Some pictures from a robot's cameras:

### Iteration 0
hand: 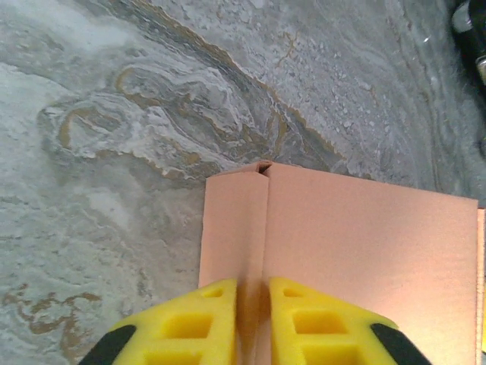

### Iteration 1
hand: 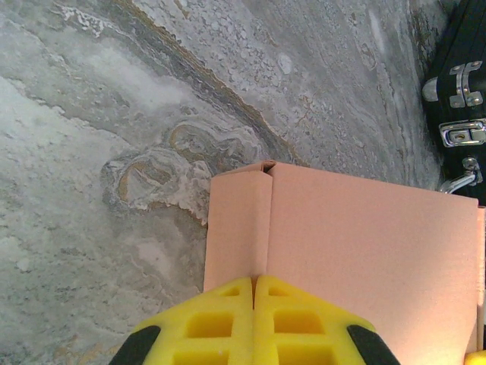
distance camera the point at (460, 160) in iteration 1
approximately 12 in
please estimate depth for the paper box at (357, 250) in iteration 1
approximately 5 in
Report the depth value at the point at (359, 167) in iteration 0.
approximately 7 in
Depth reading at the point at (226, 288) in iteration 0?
approximately 3 in
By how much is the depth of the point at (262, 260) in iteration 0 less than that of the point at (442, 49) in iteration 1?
8 in
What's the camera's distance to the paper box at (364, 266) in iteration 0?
approximately 5 in
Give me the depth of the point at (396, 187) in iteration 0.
approximately 5 in
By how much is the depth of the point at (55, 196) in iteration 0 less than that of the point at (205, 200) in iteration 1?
1 in
